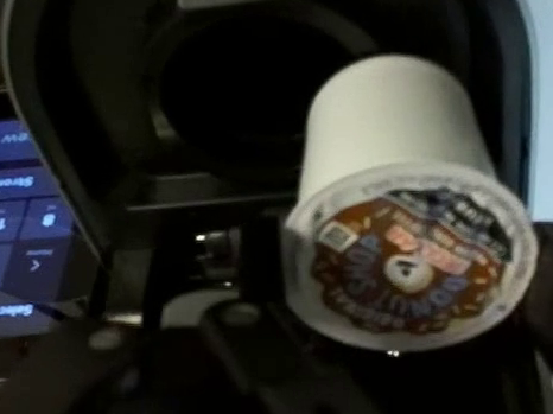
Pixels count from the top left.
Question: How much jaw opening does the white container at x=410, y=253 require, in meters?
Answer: 0.04 m.

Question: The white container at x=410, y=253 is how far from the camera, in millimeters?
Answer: 160 mm.

